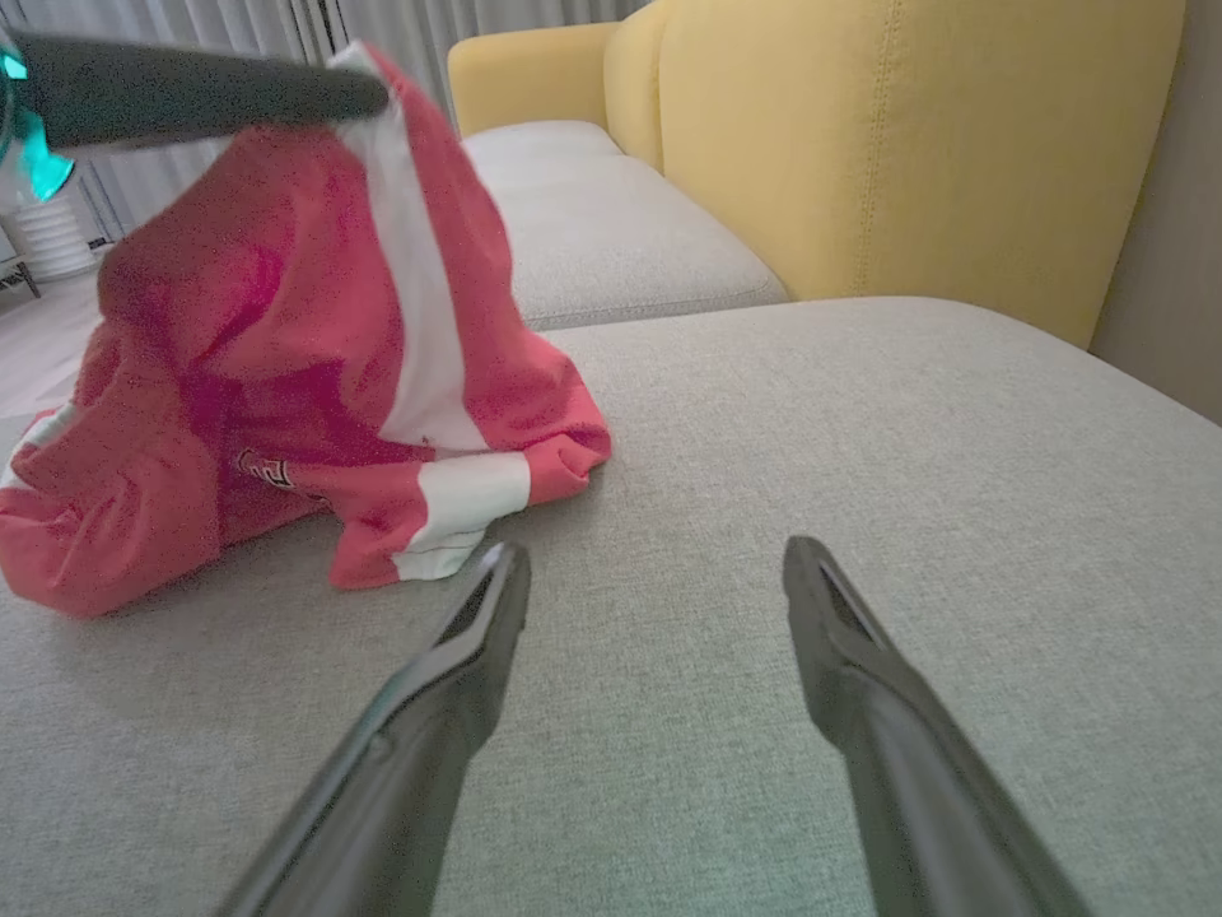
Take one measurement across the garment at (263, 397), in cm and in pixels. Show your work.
True span: about 20.6 cm
Edges: (1, 567), (506, 242)
Span in the image = sqrt((506 - 1)^2 + (567 - 242)^2) = 601 px
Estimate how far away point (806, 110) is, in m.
0.626
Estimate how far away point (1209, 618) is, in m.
0.205
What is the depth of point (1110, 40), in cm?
50.3
